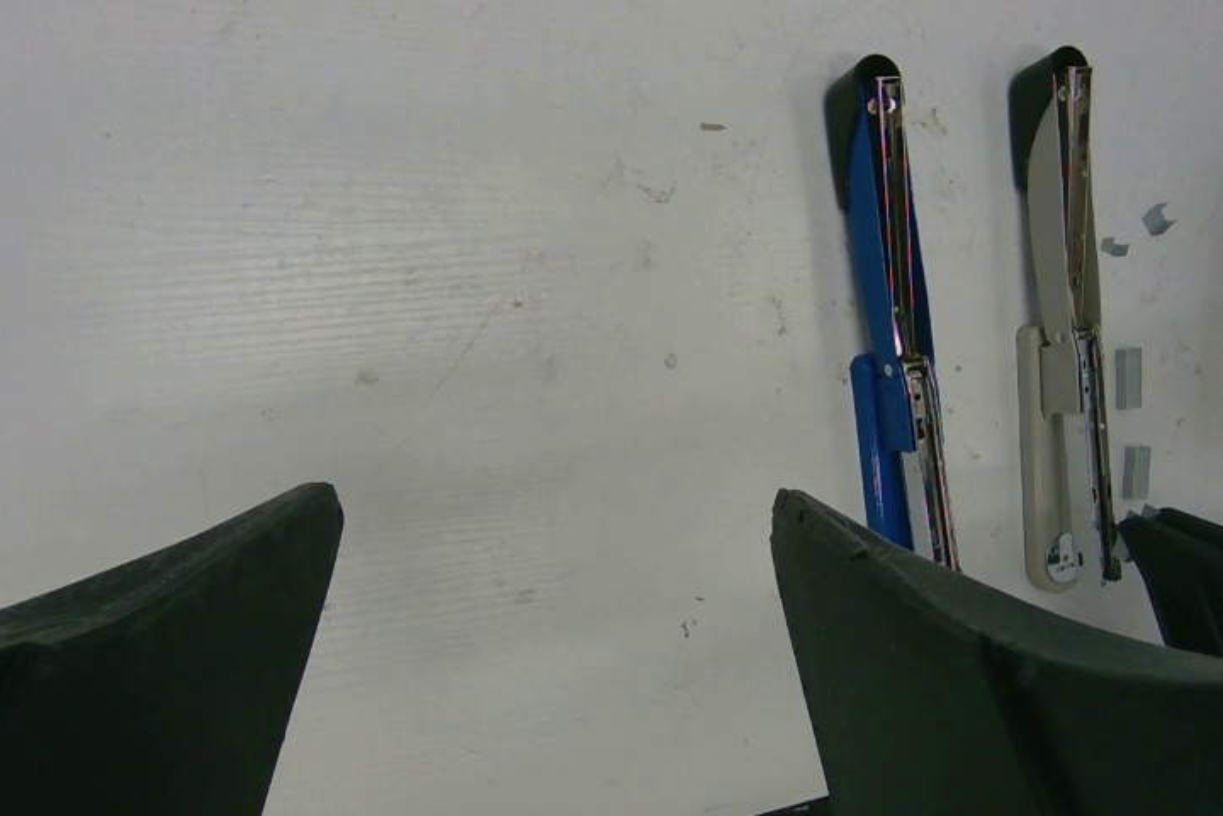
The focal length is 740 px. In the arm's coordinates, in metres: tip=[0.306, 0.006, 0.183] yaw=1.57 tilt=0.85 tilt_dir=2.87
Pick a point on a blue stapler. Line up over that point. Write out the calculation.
Blue stapler: at (896, 378)
Spot straight below the gripper: (449, 426)
Offset right in the picture ≈ 0.210 m
Offset up in the picture ≈ 0.022 m
Picture right, in the arm's axes = (cos(yaw), sin(yaw)) = (cos(1.57), sin(1.57)) = (0.001, 1.000)
Picture up, in the arm's axes = (-sin(yaw), cos(yaw)) = (-1.000, 0.001)
Move = offset right × picture right + offset up × picture up = 0.210 × (0.001, 1.000) + 0.022 × (-1.000, 0.001) = (-0.022, 0.210) m
Target = tip + move = (0.306, 0.006) + (-0.022, 0.210) = (0.284, 0.216) m
Length of the move = √((-0.022)² + 0.210²) = 0.211 m
Lined up before the move (within 0.02 m)? 0.211 ≥ 0.02, so no
